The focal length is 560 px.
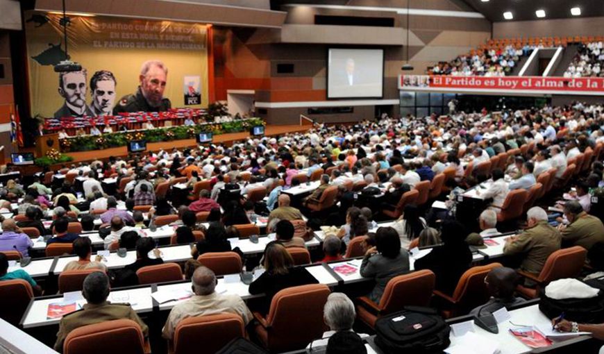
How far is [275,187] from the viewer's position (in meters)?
11.1

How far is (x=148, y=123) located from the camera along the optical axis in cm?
2378

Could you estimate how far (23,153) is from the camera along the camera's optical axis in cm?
1742

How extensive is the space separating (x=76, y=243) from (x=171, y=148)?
15.3 m

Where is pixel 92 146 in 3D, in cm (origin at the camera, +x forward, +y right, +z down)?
(2028, -752, -109)

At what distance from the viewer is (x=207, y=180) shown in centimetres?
1188

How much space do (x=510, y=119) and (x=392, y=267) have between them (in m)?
16.2

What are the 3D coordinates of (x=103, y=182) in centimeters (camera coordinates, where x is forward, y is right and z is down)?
(1270, -446, 12)

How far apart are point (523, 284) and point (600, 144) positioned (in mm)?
9029

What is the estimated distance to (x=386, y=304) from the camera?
15.8ft

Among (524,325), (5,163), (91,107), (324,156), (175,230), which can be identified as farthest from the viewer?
(91,107)

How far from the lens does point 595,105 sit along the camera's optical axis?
935 inches

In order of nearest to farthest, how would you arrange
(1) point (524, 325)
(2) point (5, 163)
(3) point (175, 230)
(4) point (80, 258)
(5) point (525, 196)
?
1. (1) point (524, 325)
2. (4) point (80, 258)
3. (3) point (175, 230)
4. (5) point (525, 196)
5. (2) point (5, 163)

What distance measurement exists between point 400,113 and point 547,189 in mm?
21960

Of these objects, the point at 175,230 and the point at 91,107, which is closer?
the point at 175,230

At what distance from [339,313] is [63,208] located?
6.61 metres

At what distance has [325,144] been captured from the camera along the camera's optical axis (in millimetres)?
17766

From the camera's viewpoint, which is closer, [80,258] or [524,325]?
[524,325]

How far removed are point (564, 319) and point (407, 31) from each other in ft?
89.6

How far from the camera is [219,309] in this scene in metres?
4.42

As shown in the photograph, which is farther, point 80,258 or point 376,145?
point 376,145

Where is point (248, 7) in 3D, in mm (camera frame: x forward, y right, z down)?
(25203, -2403, -7551)

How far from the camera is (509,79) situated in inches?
1056
